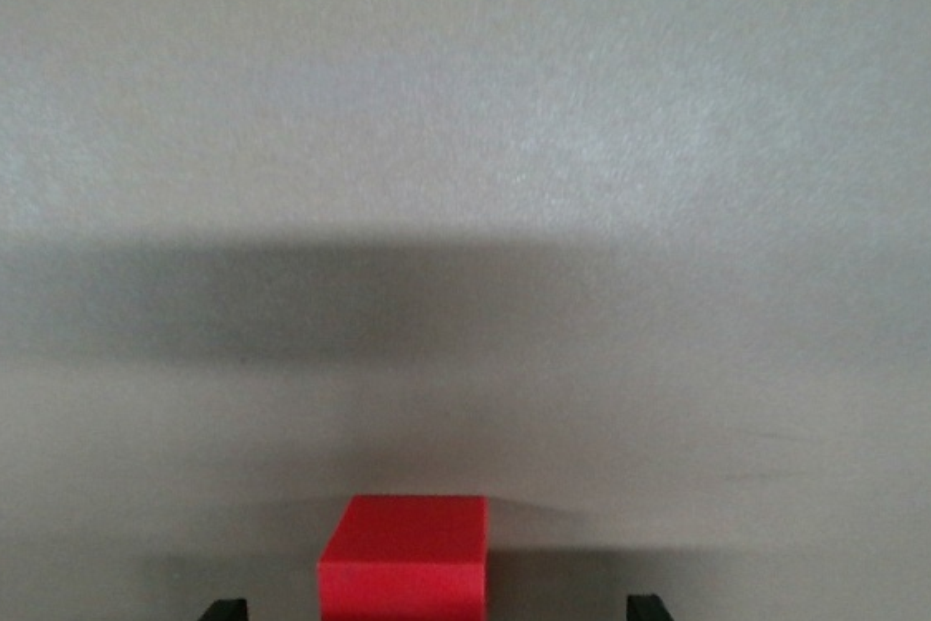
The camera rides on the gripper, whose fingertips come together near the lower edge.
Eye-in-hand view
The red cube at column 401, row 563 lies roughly 3.9 cm from the fingertips.
